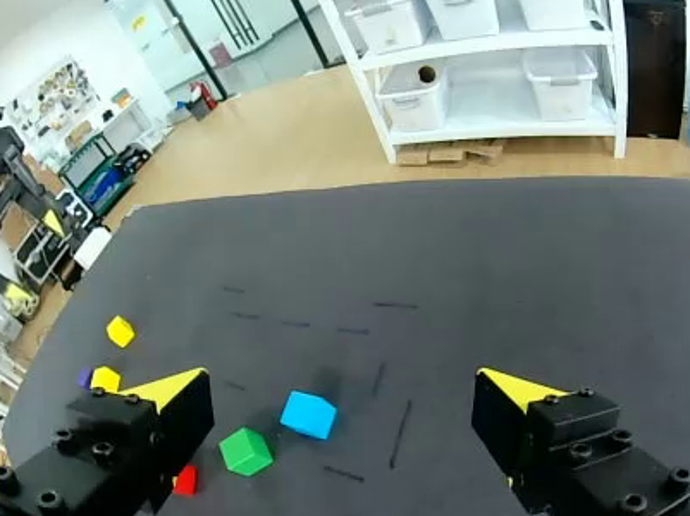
**Looking at this photo, is the spot at pixel x=303, y=279 or the blue cube at x=307, y=411 farther from where the picture was taken? Reply in plain English.**
Comparing how far the spot at pixel x=303, y=279 and the blue cube at x=307, y=411 are from the camera, the farther is the spot at pixel x=303, y=279.

**What distance is the spot at pixel x=245, y=496 from the camera at? Answer in cm. Reply in plain English.**
Measured from the camera, the spot at pixel x=245, y=496 is 26.2 cm away.

**the depth at the spot at pixel x=568, y=272? Answer in cm. Reply in plain English.**
The spot at pixel x=568, y=272 sits 28.1 cm from the camera.

**Please report the distance between the lens and the spot at pixel x=527, y=222. Answer in cm. Reply in plain English.**
The spot at pixel x=527, y=222 sits 33.5 cm from the camera.

**Compute the depth of the spot at pixel x=523, y=267 in camera coordinates. Answer in cm. Reply in plain English.**
The estimated depth of the spot at pixel x=523, y=267 from the camera is 30.6 cm.

